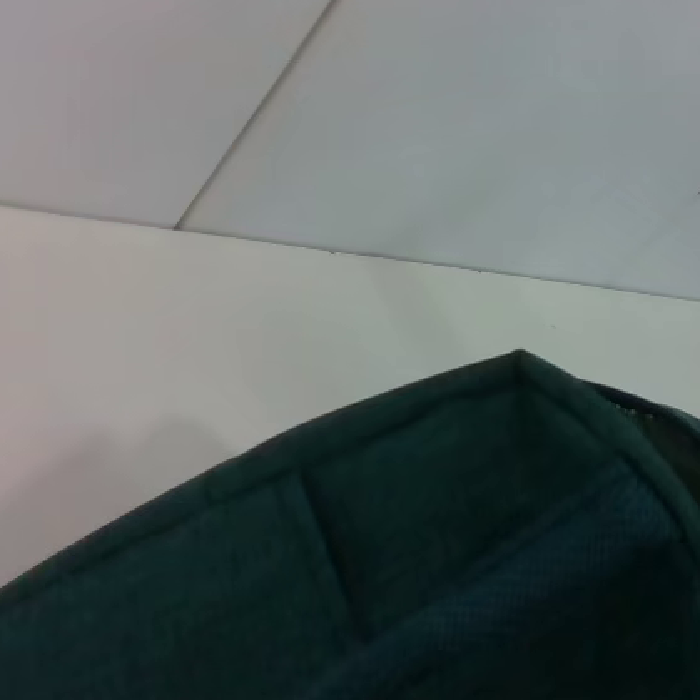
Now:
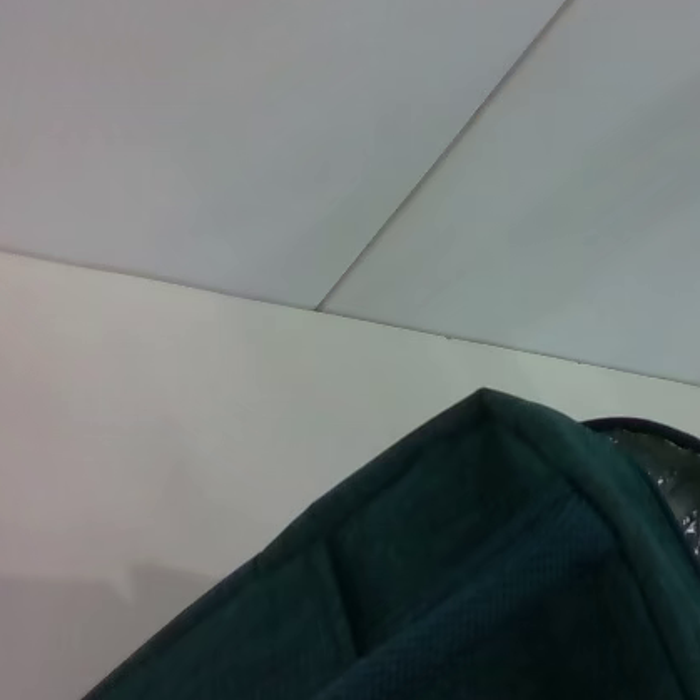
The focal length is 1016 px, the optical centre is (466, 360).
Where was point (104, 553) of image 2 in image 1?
out of view
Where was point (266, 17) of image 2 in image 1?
out of view
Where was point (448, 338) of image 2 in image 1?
[333, 251]
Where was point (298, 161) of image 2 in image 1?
[128, 64]
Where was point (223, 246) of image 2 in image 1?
[55, 162]
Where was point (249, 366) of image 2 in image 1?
[96, 294]
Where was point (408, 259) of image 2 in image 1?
[275, 170]
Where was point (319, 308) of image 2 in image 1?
[180, 225]
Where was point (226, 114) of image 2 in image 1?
[32, 13]
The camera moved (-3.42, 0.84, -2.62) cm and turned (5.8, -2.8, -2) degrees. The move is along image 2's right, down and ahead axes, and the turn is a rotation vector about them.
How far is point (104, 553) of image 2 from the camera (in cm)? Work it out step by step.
Match in image 1: out of view, so can't triangulate
Depth by eye ≈ 33.9 cm
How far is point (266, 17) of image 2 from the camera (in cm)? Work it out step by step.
Match in image 1: out of view, so can't triangulate
Depth by eye ≈ 36.7 cm
